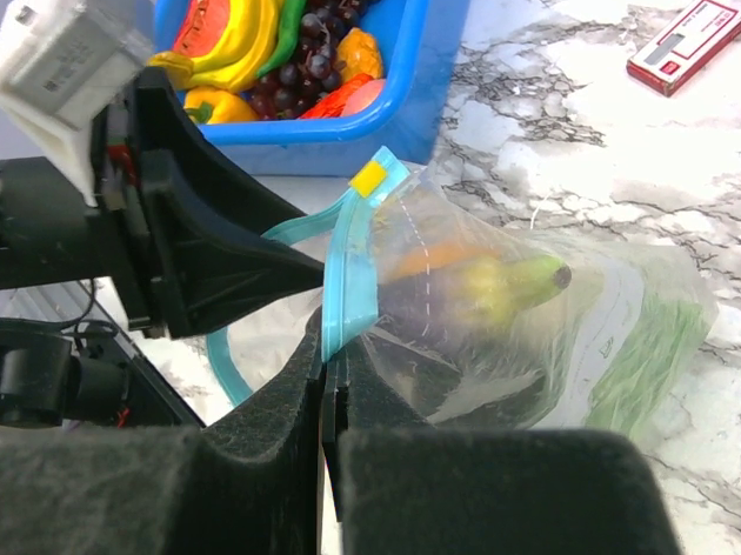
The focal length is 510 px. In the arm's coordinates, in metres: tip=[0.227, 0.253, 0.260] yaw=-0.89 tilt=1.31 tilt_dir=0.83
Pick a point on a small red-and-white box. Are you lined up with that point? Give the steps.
Small red-and-white box: pixel (711, 21)
Spot straight below the gripper: (514, 423)
Gap right in the image ≈ 0.174 m
Gap up in the image ≈ 0.256 m
Image right, in the arm's axes = (cos(yaw), sin(yaw)) = (cos(-0.89), sin(-0.89)) = (0.629, -0.777)
Image up, in the arm's axes = (-sin(yaw), cos(yaw)) = (0.777, 0.629)
Move = gap right · image right + gap up · image up = 0.174 · (0.629, -0.777) + 0.256 · (0.777, 0.629) = (0.308, 0.026) m
Target = tip + move = (0.227, 0.253) + (0.308, 0.026) = (0.535, 0.279) m
Length of the move = √(0.308² + 0.026²) = 0.309 m
Lined up (within 0.02 m)? 0.309 ≥ 0.02, so no
